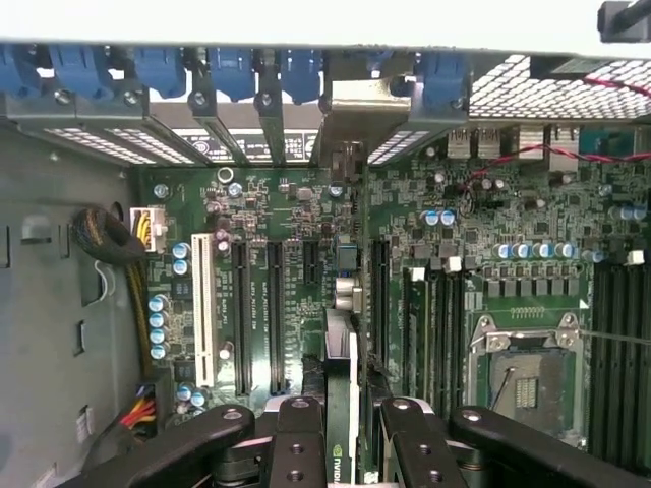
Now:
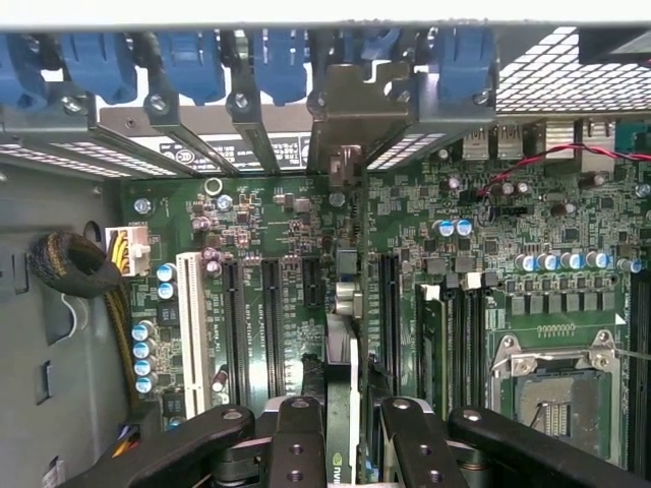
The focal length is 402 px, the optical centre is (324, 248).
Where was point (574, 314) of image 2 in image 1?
[543, 298]
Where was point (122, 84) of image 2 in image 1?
[176, 82]
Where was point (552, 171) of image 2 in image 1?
[527, 170]
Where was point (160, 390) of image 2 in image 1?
[171, 358]
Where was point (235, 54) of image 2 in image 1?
[263, 62]
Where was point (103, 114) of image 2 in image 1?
[153, 107]
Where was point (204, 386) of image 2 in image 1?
[213, 354]
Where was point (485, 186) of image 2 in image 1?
[466, 181]
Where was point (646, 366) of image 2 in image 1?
[605, 344]
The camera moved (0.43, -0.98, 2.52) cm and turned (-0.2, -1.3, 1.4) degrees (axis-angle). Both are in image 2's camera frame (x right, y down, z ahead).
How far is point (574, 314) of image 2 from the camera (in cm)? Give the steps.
Match in image 1: (543, 298)
Lens distortion: small
Corrected for the turn = (543, 298) rotated by (0.2, 1.3, -1.4) degrees = (556, 292)
Shift in y = 292 - 314 = -22 px
Pixels from centre = 292 - 248 = 44 px
Depth = (focal length × move down - pixels from centre × move ahead) / shift = (402 × (-0.98) - 44 × 2.52) / (-22) = (-393.96 - 110.88) / (-22) = -504.84 / (-22) = 22.9 cm
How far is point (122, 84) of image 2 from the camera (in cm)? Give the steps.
Match in image 1: (176, 82)
Lens distortion: small
Corrected for the turn = (176, 82) rotated by (0.2, 1.3, -1.4) degrees = (182, 85)
Shift in x = 182 - 122 = 60 px
Pixels from centre = 182 - 324 = -142 px
Depth = (focal length × move right - pixels from centre × move ahead) / shift = (402 × 0.43 - (-142) × 2.52) / 60 = (172.86 - (-357.84)) / 60 = 530.7 / 60 = 8.8 cm
